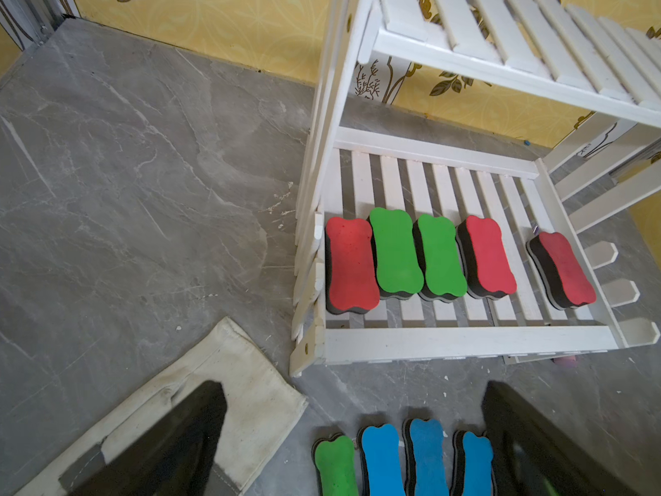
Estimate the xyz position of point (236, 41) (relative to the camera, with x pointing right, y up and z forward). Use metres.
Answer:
(-0.164, 0.341, 0.490)

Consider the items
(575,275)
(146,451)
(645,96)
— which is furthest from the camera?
(575,275)

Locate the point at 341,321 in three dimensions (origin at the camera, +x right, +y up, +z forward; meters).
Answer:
(0.009, -0.051, 0.206)

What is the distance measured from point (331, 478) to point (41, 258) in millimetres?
358

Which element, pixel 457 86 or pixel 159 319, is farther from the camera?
pixel 457 86

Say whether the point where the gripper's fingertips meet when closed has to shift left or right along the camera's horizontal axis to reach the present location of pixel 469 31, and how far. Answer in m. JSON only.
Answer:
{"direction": "right", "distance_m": 0.059}

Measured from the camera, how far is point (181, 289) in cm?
32.2

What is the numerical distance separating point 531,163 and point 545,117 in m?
0.379

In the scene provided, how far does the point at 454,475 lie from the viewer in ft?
0.974

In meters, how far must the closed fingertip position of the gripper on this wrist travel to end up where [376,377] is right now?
0.251

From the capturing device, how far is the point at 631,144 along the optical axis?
0.237 meters

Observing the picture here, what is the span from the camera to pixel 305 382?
0.308 metres

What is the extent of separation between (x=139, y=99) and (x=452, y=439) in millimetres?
592

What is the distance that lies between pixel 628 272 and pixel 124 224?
0.830 m

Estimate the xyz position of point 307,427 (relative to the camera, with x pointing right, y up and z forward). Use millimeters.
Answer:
(-22, -173, 292)

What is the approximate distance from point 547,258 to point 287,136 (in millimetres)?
386

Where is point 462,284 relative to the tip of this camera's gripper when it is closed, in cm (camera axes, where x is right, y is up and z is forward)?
(10.1, 2.0, 12.4)

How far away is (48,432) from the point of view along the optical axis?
0.255 metres

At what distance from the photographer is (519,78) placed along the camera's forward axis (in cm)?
13.0

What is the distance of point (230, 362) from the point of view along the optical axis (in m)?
0.294

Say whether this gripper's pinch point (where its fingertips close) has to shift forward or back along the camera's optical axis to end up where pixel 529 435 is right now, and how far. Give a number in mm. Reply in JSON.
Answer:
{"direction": "back", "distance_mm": 26}

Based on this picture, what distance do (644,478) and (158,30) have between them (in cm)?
94.9

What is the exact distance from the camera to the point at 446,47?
0.392ft

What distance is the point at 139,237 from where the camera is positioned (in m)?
0.336

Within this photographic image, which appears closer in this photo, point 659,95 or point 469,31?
point 469,31

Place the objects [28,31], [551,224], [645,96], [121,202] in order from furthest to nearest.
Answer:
1. [28,31]
2. [121,202]
3. [551,224]
4. [645,96]

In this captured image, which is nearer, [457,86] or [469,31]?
[469,31]
